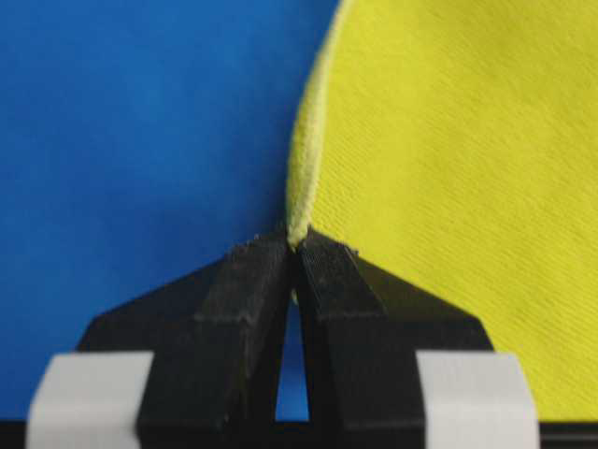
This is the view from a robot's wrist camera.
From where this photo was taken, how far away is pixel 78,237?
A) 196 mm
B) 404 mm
A)
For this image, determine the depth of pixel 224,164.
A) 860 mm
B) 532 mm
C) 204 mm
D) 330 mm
C)
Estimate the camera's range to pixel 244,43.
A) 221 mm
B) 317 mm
A)
